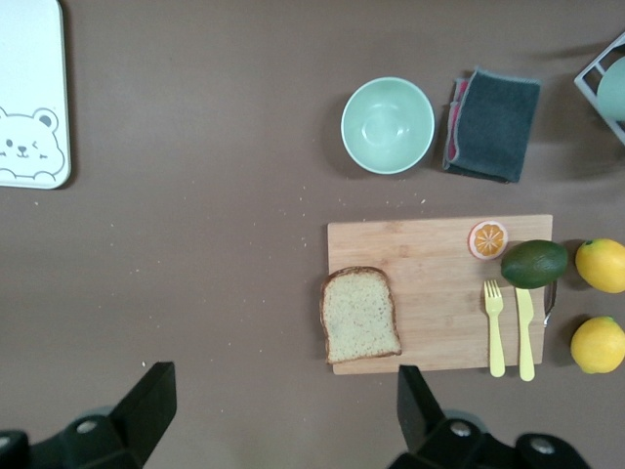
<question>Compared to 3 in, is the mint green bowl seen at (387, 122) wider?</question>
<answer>yes</answer>
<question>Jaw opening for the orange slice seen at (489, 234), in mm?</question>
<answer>56</answer>
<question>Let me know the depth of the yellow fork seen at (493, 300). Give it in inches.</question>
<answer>21.8</answer>
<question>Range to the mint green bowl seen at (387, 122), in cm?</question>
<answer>51.7</answer>
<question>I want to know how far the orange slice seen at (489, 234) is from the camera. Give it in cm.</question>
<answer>54.4</answer>
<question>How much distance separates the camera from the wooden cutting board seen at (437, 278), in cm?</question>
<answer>56.0</answer>
